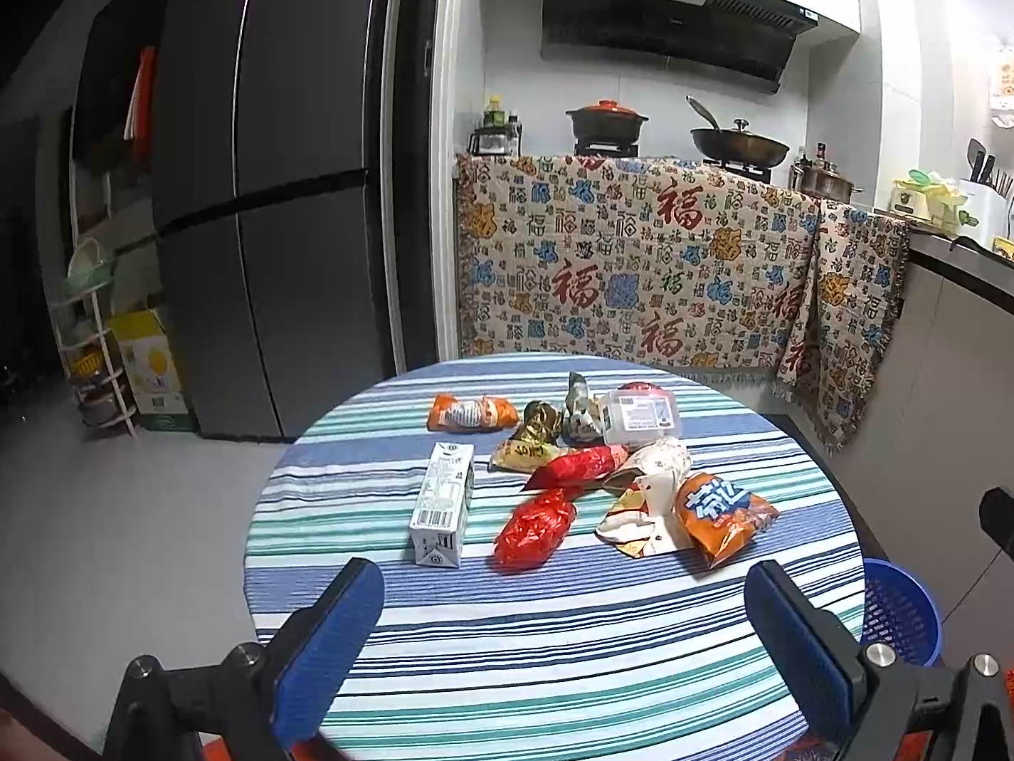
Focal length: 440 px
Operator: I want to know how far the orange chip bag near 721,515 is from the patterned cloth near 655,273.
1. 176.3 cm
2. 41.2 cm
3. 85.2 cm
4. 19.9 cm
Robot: 3.
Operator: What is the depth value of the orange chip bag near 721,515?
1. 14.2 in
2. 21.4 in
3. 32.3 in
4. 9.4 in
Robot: 1.
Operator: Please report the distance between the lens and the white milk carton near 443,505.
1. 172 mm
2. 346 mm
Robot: 2.
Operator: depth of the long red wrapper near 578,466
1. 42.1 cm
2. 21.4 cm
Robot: 1.
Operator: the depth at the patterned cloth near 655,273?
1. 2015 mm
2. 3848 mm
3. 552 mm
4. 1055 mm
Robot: 4.
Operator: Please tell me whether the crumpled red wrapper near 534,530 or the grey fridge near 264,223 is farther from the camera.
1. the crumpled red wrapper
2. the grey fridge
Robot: 2.
